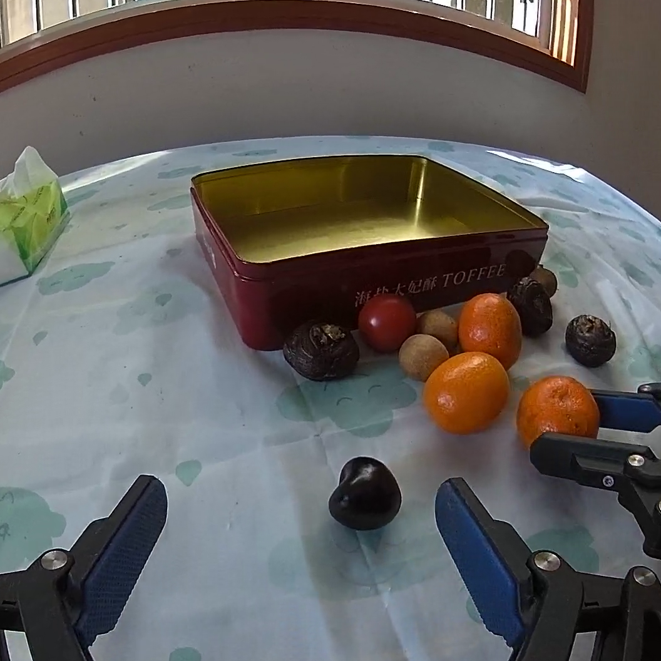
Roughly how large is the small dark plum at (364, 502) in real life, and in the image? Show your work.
Real size ≈ 2.6 cm
Opposite edges: (353, 530), (382, 462)
Apparent size = √((382 − 353)² + (530 − 462)²) = 74 px
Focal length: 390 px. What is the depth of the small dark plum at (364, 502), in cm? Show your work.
Distance from the camera = focal length × real size ÷ apparent size = 390 × 2.6 ÷ 74 = 13.7 cm
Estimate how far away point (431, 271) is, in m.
0.209
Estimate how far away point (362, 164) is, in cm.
32.5
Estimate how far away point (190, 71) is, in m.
0.524
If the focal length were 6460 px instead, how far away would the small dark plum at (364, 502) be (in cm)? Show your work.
Distance from the camera = focal length × real size ÷ apparent size = 6460 × 2.6 ÷ 74 = 227.0 cm
